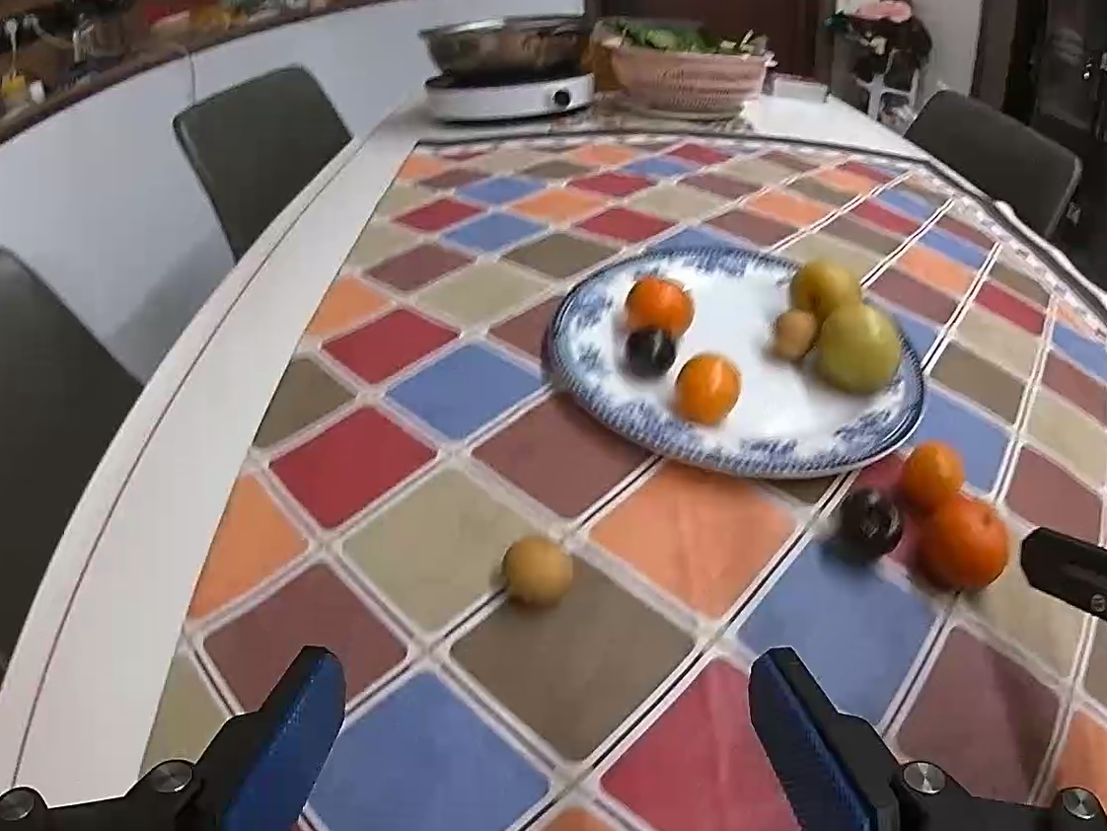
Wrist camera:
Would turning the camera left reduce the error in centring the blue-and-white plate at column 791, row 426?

No.

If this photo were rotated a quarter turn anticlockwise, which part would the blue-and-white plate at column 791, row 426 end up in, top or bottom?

Top.

